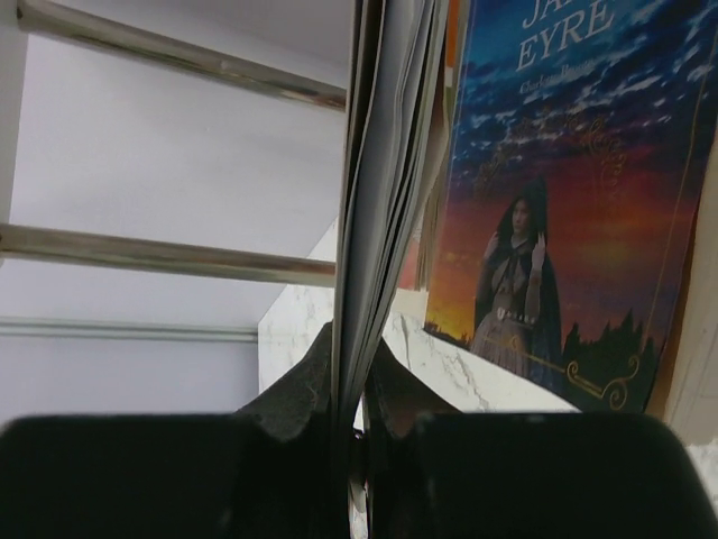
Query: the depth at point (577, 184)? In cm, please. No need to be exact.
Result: 16 cm
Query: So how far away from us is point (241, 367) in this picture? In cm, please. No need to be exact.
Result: 99 cm
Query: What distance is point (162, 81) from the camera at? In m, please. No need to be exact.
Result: 0.39 m
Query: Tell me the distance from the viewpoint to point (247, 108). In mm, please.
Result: 432 mm
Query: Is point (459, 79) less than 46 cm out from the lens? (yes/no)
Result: yes
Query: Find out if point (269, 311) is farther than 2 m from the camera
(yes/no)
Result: no
